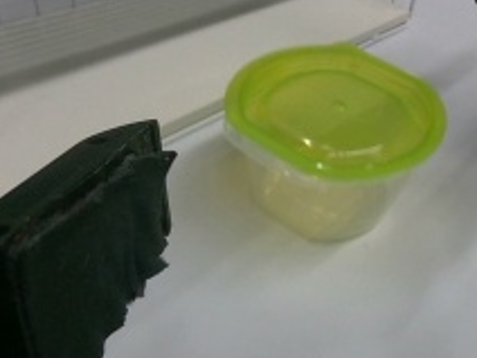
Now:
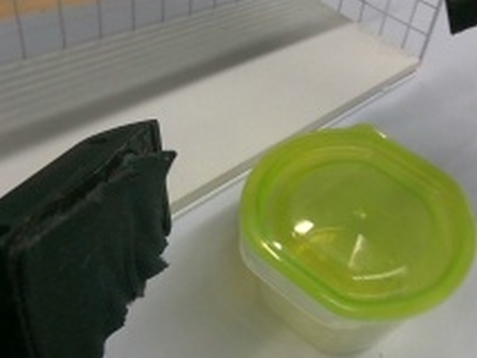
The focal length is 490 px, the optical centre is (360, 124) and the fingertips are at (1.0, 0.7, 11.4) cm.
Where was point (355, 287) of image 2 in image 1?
[336, 160]
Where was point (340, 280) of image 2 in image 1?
[322, 154]
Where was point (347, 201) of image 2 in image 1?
[327, 100]
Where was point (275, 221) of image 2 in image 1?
[259, 114]
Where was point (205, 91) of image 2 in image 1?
[205, 37]
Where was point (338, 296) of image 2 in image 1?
[319, 164]
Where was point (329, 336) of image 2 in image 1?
[314, 220]
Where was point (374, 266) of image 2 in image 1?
[353, 144]
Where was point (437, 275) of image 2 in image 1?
[410, 148]
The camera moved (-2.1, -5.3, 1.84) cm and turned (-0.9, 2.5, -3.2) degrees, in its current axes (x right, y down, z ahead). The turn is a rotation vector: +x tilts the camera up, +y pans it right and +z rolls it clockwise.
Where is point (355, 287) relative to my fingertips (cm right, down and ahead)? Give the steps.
Same point in image 1: (336, 160)
Lens distortion: small
Corrected for the turn = (336, 160) rotated by (0.9, -2.5, 3.2) degrees = (313, 150)
Parallax in y = 150 - 287 = -137 px
Pixels from centre = 150 - 124 = 26 px
Depth = (focal length * move down - pixels from centre * move ahead) / parallax = (490 * (-5.3) - 26 * 1.84) / (-137) = (-2597 - 47.84) / (-137) = -2644.84 / (-137) = 19.3 cm
Right of the camera = (x - centre x) * depth / focal length = (355 - 360) * 19.3 / 490 = -0.2 cm
Down from the camera = (y - centre y) * depth / focal length = (287 - 124) * 19.3 / 490 = 6.4 cm
Offset = (right, down, depth) - fingertips = (-0.2, 6.4, 19.3) - (1.0, 0.7, 11.4) = (-1.2, 5.7, 7.9) cm
Would closing now pinch that exact spot? no
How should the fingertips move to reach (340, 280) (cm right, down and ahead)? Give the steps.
Same point in image 1: (322, 154)
Lens distortion: small
Corrected for the turn = (322, 154) rotated by (0.9, -2.5, 3.2) degrees = (299, 144)
Parallax in y = 144 - 280 = -136 px
Pixels from centre = 144 - 124 = 20 px
Depth = (focal length * move down - pixels from centre * move ahead) / parallax = (490 * (-5.3) - 20 * 1.84) / (-136) = (-2597 - 36.8) / (-136) = -2633.8 / (-136) = 19.4 cm
Right of the camera = (x - centre x) * depth / focal length = (340 - 360) * 19.4 / 490 = -0.8 cm
Down from the camera = (y - centre y) * depth / focal length = (280 - 124) * 19.4 / 490 = 6.2 cm
Offset = (right, down, depth) - fingertips = (-0.8, 6.2, 19.4) - (1.0, 0.7, 11.4) = (-1.8, 5.5, 8.0) cm
Would closing now pinch that exact spot? no
